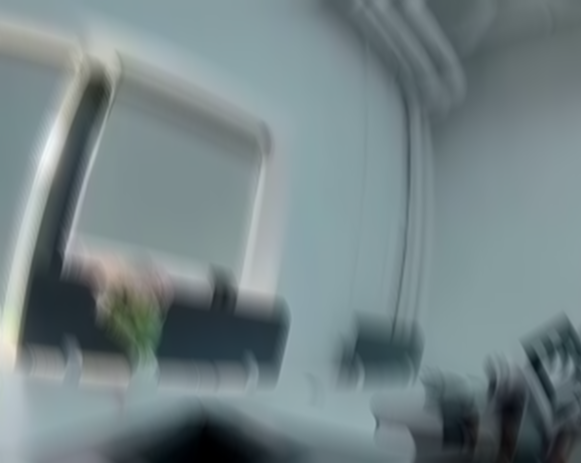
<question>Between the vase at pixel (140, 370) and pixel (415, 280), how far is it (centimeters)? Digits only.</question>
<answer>167</answer>
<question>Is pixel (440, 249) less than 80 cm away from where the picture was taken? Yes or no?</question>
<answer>No.</answer>
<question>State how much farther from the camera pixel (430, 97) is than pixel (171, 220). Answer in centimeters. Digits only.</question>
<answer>110</answer>
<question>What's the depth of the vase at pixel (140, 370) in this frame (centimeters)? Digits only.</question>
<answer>40</answer>
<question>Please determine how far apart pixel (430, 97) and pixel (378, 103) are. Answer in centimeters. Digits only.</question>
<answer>58</answer>
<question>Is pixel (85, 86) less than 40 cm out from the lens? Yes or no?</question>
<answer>No.</answer>
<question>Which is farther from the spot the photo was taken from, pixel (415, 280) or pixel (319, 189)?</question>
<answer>pixel (415, 280)</answer>
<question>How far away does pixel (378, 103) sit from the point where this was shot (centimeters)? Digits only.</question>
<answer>177</answer>
